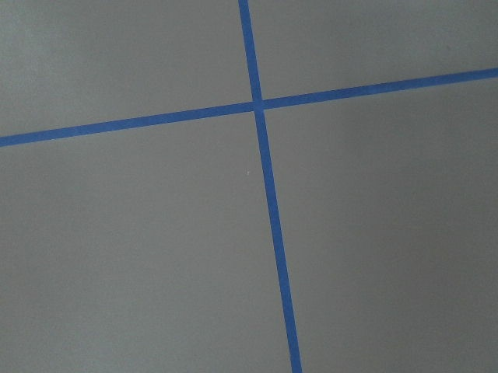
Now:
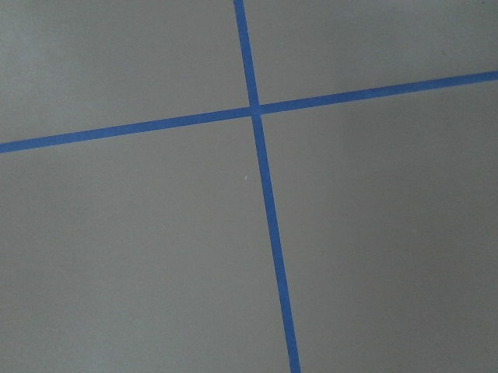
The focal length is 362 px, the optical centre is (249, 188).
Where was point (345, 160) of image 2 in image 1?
[348, 156]
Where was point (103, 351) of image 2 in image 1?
[103, 345]
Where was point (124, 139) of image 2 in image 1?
[126, 133]
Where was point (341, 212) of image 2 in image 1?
[343, 208]
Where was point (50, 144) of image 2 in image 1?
[52, 137]
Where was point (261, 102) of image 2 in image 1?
[263, 97]
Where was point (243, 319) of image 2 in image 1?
[244, 315]
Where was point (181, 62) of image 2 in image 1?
[184, 56]
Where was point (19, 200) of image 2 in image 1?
[20, 194]
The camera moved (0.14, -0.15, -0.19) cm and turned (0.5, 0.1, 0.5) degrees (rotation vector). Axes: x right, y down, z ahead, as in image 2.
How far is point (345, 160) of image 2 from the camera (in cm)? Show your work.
Match in image 1: (348, 156)
Lens distortion: small
Corrected for the turn = (348, 156) rotated by (-0.5, -0.1, -0.5) degrees = (347, 158)
Parallax in x = 347 − 345 = 2 px, too small to triangulate
Depth ≈ 37.3 cm
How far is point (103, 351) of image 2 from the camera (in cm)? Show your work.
Match in image 1: (103, 345)
Lens distortion: small
Corrected for the turn = (103, 345) rotated by (-0.5, -0.1, -0.5) degrees = (103, 350)
Parallax in y = 350 − 351 = -1 px, too small to triangulate
Depth ≈ 36.4 cm
